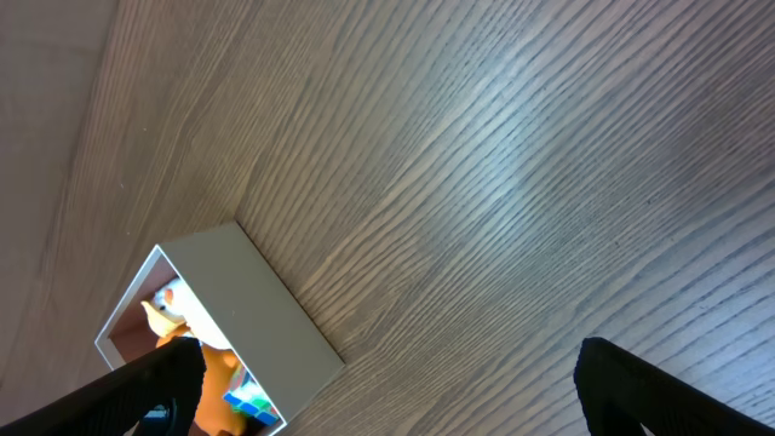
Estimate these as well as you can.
[request] What advance is still needed to bring the fingertips level with the orange toy @ (216, 418)? Tell me briefly.
[reply] Roughly 8.4 in.
[request] Before grasping the orange toy @ (216, 418), should you move the gripper right? Yes or no?
[reply] no
